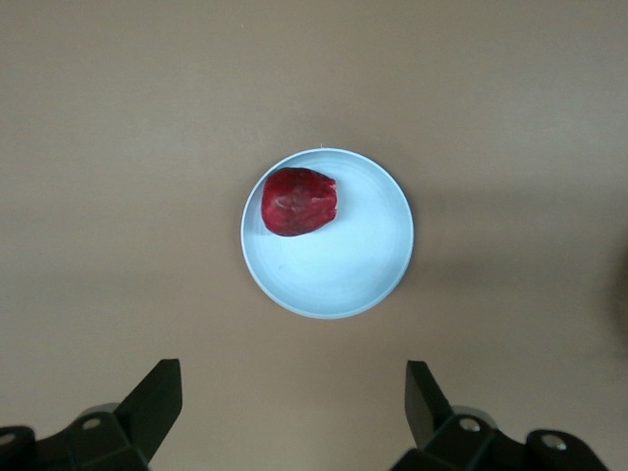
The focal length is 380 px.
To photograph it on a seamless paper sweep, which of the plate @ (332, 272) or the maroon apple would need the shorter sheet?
the maroon apple
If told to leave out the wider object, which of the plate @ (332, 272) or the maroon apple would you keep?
the maroon apple
